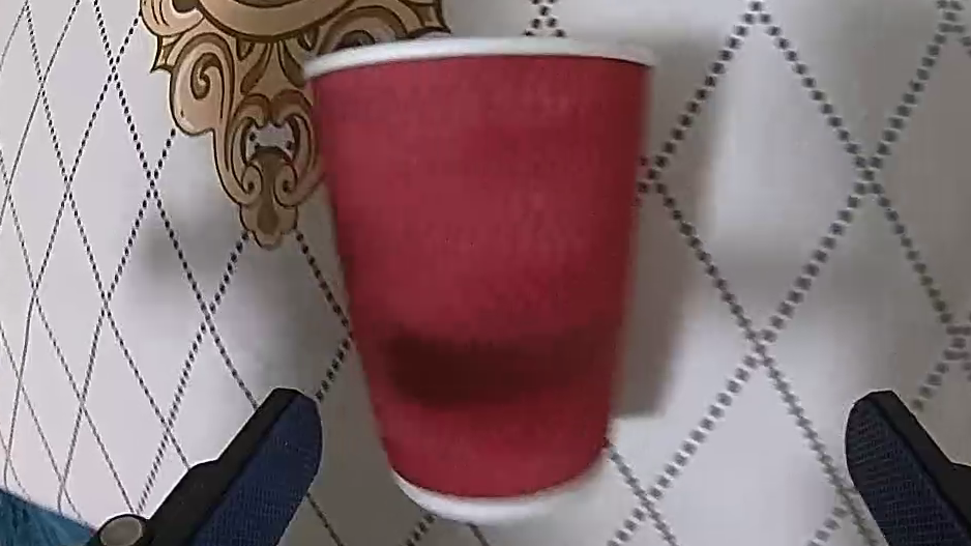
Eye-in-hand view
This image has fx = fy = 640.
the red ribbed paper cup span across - 6.1 centimetres
